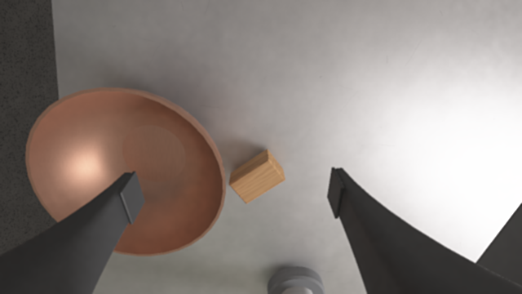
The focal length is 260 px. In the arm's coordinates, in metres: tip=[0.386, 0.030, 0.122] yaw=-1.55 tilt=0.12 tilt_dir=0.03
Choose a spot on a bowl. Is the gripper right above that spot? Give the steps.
Bowl: at (129, 141)
Spot straight below the gripper: (246, 97)
Gap right in the image ≈ -0.140 m
Gap up in the image ≈ -0.049 m
Image right, in the arm's axes = (cos(yaw), sin(yaw)) = (cos(-1.55), sin(-1.55)) = (0.021, -1.000)
Image up, in the arm's axes = (-sin(yaw), cos(yaw)) = (1.000, 0.021)
Move = gap right × image right + gap up × image up = -0.140 × (0.021, -1.000) + (-0.049) × (1.000, 0.021) = (-0.052, 0.139) m
New position = tip + move = (0.386, 0.030) + (-0.052, 0.139) = (0.334, 0.169) m
Distance to move = √((-0.052)² + 0.139²) = 0.148 m
Lined up (within 0.02 m)? 0.148 ≥ 0.02, so no
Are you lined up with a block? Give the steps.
Block: at (256, 176)
Spot straight below the gripper: (246, 97)
Gap right in the image ≈ 0.009 m
Gap up in the image ≈ -0.085 m
Image right, in the arm's axes = (cos(yaw), sin(yaw)) = (cos(-1.55), sin(-1.55)) = (0.021, -1.000)
Image up, in the arm's axes = (-sin(yaw), cos(yaw)) = (1.000, 0.021)
Move = gap right × image right + gap up × image up = 0.009 × (0.021, -1.000) + (-0.085) × (1.000, 0.021) = (-0.085, -0.011) m
New position = tip + move = (0.386, 0.030) + (-0.085, -0.011) = (0.301, 0.019) m
Distance to move = √((-0.085)² + (-0.011)²) = 0.086 m
Lined up (within 0.02 m)? 0.086 ≥ 0.02, so no
